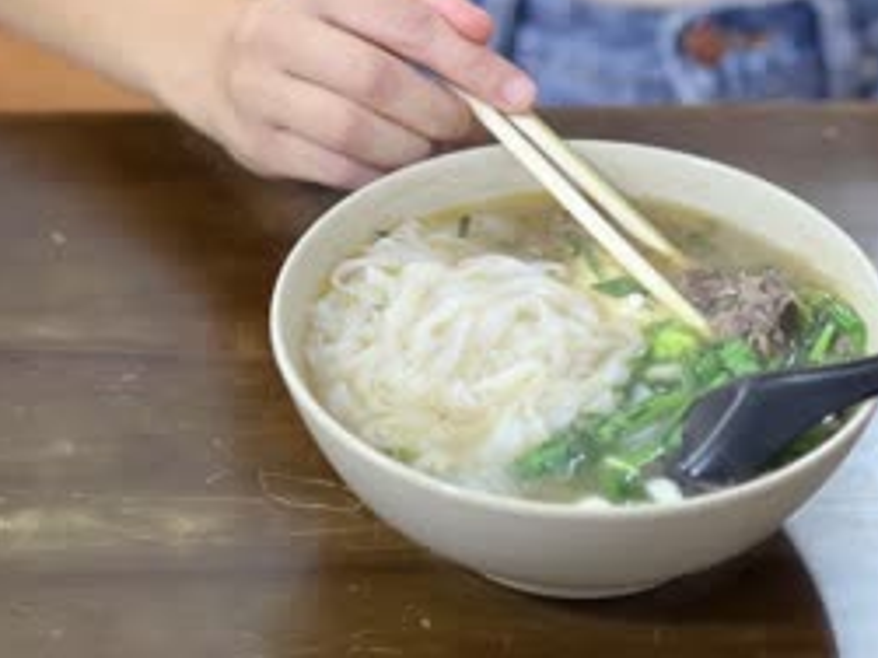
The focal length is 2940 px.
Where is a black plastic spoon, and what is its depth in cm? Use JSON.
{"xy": [820, 393], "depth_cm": 84.0}
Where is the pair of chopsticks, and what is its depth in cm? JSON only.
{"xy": [526, 138], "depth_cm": 97.3}
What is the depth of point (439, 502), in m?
0.812
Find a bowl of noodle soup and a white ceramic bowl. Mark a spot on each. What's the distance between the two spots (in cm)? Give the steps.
Bowl of noodle soup: at (543, 365), depth ≈ 87.5 cm
White ceramic bowl: at (564, 526), depth ≈ 80.6 cm
Difference in the image plane ≈ 4.1 cm
Depth difference = 87.5 − 80.6 = 6.9 cm
Total distance = √(difference in the image plane² + depth difference²) = √(4.1² + 6.9²) = 8.0 cm
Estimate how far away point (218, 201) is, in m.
1.061
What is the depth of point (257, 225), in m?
1.048
